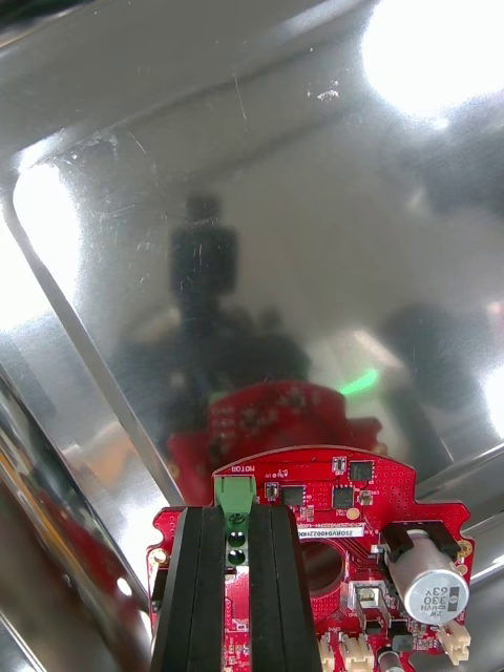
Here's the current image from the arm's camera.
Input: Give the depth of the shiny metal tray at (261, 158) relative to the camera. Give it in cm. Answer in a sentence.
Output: The z-distance from the camera to the shiny metal tray at (261, 158) is 11.8 centimetres.
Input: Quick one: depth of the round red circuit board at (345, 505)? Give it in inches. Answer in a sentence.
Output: The round red circuit board at (345, 505) is at a depth of 4.7 inches.
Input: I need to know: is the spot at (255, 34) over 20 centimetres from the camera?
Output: Nope
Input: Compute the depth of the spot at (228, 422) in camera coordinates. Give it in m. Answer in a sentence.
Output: The camera sees the spot at (228, 422) at a depth of 0.132 metres.
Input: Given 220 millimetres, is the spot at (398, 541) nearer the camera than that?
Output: Yep
